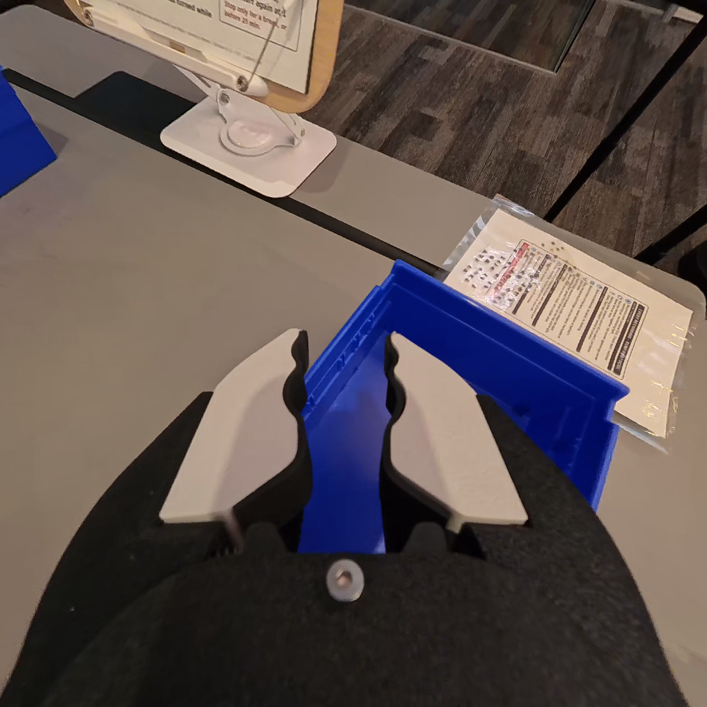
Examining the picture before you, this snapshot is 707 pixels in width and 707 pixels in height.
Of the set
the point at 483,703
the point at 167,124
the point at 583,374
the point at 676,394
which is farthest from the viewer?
the point at 167,124

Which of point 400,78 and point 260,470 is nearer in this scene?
point 260,470

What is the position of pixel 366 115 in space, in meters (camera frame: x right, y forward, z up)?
(0.067, 1.707, 1.263)

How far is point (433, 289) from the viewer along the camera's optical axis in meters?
0.28

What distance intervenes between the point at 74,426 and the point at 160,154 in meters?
0.39

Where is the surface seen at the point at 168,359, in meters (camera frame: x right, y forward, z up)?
(-0.200, 0.335, -0.006)

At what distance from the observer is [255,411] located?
0.276 feet

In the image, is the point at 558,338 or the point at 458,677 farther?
the point at 558,338

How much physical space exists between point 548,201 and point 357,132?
39.28 inches

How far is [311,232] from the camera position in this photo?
0.42 metres

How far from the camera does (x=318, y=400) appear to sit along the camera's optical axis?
0.28m

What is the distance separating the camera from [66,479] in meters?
0.28

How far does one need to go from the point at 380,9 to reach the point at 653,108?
1.83m

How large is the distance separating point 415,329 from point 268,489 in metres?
0.29

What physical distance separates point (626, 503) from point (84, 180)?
2.448 ft

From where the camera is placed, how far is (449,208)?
0.46 meters

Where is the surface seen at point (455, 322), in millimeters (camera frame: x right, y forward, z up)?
(94, 296, 29)

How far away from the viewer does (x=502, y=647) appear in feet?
0.14

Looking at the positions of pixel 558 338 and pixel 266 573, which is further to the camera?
pixel 558 338

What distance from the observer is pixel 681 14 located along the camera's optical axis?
240.3 centimetres

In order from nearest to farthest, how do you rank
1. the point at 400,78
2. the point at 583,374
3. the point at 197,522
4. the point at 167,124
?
the point at 197,522
the point at 583,374
the point at 167,124
the point at 400,78

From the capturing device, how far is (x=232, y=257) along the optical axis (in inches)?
15.54

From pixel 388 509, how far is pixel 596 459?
0.23 metres
